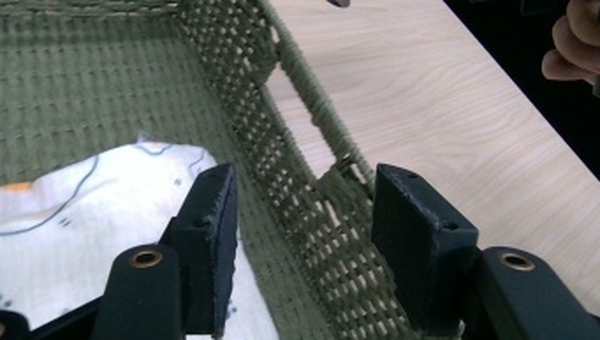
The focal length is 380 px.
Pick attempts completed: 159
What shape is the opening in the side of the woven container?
A long, narrow slot
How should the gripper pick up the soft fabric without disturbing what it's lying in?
Pinch a fold and lift gently
Distance, point (257,113) to the cloth @ (76,224)? (Unit: centimetres) Digits only.
14.2
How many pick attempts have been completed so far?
So far, 159 pick attempts have been completed.
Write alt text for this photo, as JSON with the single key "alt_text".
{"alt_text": "A black two-fingered gripper over the side of a green woven basket with a white patterned cloth inside, on a pale wood-grain surface."}
Report the point-to-point distance between point (192,81) and point (343,296). (Unit: centimetres) Digits only.
21.8
